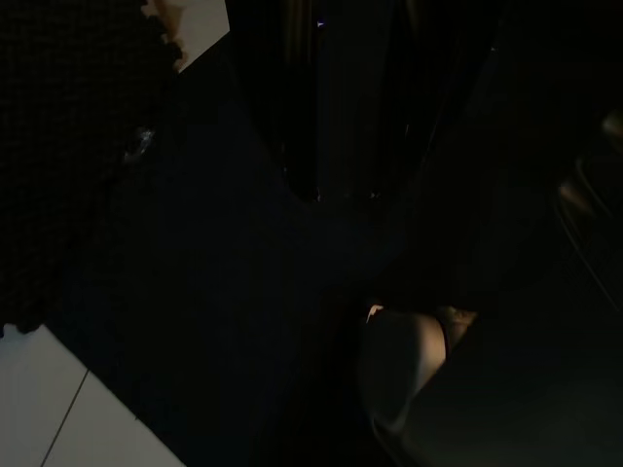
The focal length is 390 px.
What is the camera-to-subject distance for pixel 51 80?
0.52 metres

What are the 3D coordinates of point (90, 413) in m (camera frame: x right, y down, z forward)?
(-0.302, 0.236, 0.515)

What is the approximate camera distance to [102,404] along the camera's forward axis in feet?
1.71

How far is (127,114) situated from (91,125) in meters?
0.07

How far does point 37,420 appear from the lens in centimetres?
51.0

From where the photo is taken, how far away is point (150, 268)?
2.002 feet

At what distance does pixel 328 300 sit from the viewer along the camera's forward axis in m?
0.60

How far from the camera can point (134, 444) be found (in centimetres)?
50.7

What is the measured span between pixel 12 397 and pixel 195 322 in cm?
25.5

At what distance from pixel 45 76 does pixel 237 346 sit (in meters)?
0.46

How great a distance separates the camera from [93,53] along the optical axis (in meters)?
0.57

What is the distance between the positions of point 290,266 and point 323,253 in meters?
0.06

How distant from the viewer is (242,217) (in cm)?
64.8

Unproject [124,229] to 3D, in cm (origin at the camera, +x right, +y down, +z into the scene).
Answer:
(-30.6, -1.6, 62.0)

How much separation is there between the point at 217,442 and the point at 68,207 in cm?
39.2

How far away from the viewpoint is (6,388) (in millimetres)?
520

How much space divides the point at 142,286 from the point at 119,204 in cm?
14.2

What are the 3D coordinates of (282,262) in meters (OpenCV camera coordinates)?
(-0.049, 0.036, 0.617)
